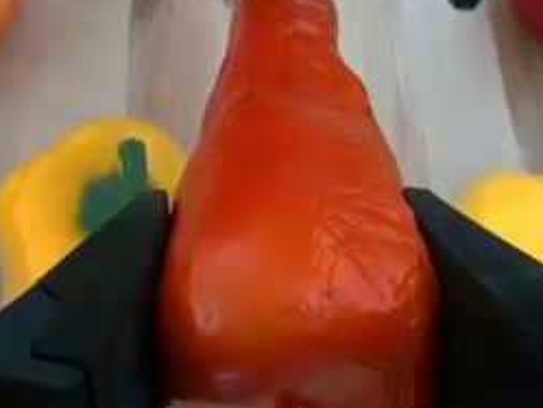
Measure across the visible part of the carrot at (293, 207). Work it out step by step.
Real size ≈ 3.1 cm
Edge pixels: (177, 207), (406, 207)
Apparent size = 406 - 177 = 229 px
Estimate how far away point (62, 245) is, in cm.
20.4
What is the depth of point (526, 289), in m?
0.07
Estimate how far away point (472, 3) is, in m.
0.17
